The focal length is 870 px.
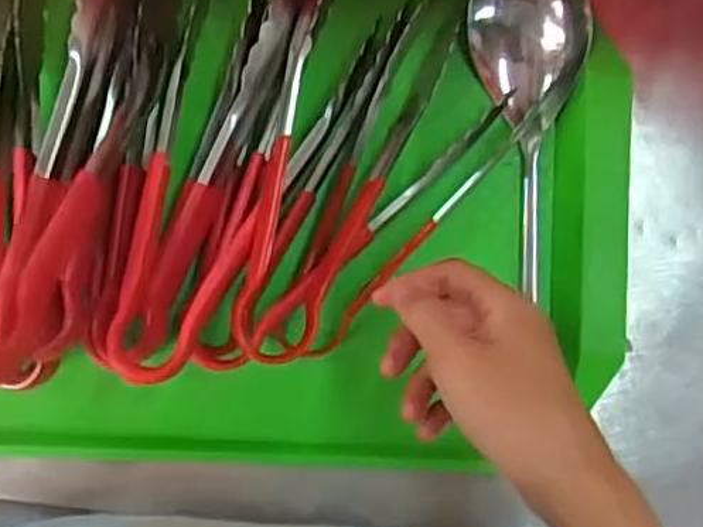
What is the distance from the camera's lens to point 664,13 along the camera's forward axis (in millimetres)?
545

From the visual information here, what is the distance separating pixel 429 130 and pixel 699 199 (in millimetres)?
173

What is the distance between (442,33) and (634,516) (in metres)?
0.297

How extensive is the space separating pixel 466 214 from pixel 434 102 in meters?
0.069

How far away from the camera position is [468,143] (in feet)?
1.598

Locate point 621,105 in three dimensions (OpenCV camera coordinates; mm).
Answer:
(152, -89, 487)

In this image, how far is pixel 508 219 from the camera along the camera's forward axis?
1.697 feet

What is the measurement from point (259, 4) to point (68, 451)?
0.276 meters

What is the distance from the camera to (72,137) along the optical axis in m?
0.454

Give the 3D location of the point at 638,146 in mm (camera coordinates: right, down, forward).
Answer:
(183, -75, 550)

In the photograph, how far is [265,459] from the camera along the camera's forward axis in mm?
523

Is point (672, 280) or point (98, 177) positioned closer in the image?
point (98, 177)

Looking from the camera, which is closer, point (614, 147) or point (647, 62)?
point (614, 147)

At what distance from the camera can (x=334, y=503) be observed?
516 millimetres

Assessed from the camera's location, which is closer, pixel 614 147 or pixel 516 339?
pixel 516 339

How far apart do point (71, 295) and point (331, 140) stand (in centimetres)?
16.2

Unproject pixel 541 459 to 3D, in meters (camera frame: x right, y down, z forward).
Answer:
(0.077, 0.080, 0.354)

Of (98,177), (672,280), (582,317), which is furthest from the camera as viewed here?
(672,280)

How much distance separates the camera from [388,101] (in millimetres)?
514

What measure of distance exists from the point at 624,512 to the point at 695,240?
0.240 meters

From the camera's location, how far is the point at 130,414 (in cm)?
51.4

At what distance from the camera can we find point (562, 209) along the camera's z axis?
0.501 meters

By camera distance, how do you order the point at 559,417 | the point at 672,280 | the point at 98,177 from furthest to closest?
1. the point at 672,280
2. the point at 98,177
3. the point at 559,417
